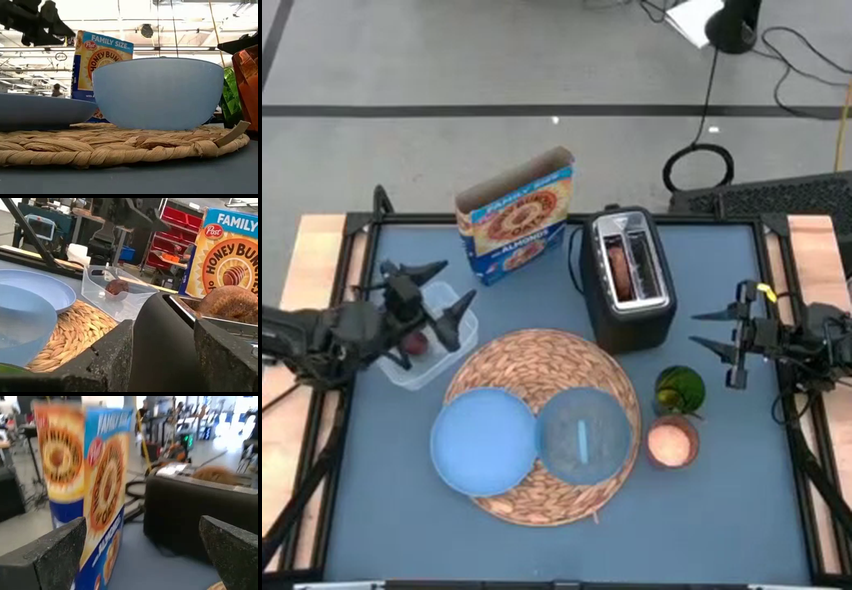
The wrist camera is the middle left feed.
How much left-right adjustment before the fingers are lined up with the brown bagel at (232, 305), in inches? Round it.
3 inches to the right
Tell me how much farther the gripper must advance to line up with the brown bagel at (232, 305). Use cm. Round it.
Around 11 centimetres
